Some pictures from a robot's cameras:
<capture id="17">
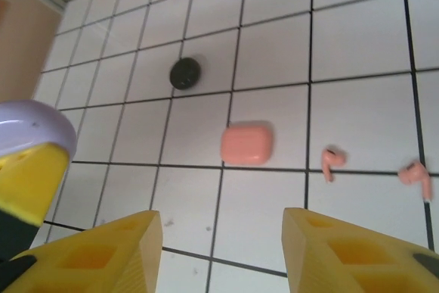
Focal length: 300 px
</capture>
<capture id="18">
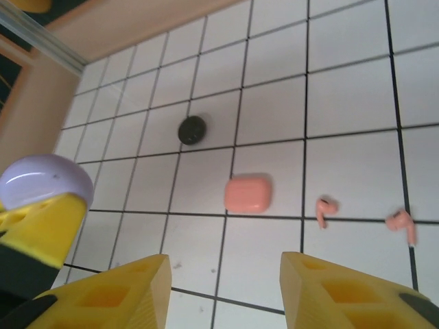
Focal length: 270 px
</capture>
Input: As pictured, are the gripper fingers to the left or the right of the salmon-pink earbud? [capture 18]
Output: Left
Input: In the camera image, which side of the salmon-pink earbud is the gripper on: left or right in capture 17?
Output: Left
